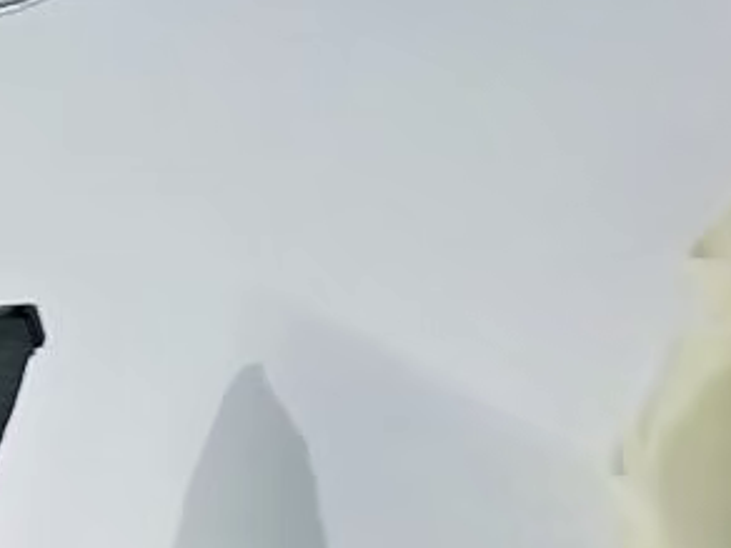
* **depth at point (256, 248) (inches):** 6
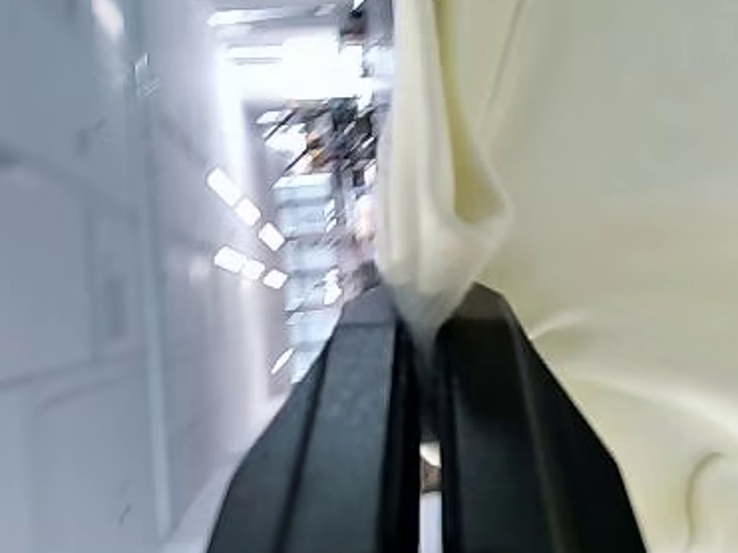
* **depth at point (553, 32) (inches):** 4
